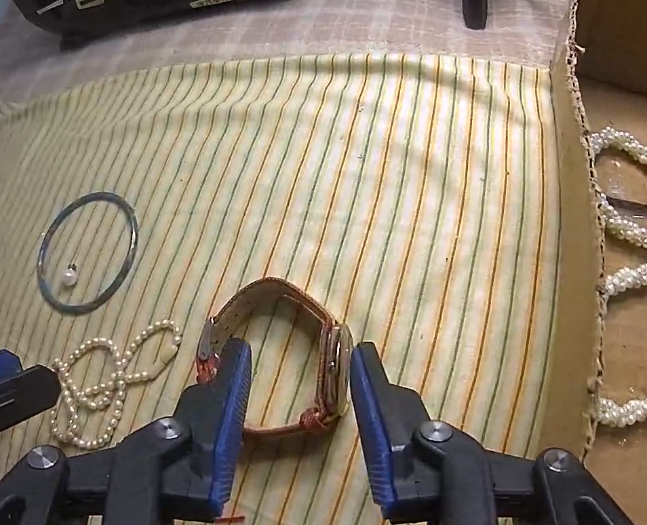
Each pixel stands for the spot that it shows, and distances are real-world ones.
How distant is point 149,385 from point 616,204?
22.2 centimetres

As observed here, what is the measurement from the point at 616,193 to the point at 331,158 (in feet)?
0.448

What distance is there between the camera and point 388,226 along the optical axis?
17.5cm

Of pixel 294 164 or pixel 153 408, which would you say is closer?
pixel 153 408

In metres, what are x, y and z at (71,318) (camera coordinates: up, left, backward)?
(-0.031, 0.129, -0.186)

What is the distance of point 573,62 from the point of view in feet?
0.382

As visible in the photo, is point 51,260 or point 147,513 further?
point 51,260

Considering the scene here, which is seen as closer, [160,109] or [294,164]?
[294,164]

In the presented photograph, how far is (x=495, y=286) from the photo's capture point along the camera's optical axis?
0.158 meters

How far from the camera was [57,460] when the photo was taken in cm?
6.3

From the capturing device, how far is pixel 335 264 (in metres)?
0.174

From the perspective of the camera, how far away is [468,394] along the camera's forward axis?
0.145 m

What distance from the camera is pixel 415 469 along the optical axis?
0.074m

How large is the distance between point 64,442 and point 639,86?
0.356m

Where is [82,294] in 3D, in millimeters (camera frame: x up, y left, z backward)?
(-18, 124, -190)

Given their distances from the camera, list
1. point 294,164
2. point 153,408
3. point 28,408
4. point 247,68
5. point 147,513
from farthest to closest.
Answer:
1. point 247,68
2. point 294,164
3. point 153,408
4. point 28,408
5. point 147,513

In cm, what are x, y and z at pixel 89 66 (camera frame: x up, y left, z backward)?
(15.3, 18.3, -26.4)

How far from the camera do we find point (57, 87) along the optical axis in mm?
264

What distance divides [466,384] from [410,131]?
11.6cm

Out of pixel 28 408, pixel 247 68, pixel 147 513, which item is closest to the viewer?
pixel 147 513

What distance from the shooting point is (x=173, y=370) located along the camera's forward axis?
16.7 centimetres

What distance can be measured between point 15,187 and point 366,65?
24.2 centimetres

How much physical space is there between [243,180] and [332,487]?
0.467 ft
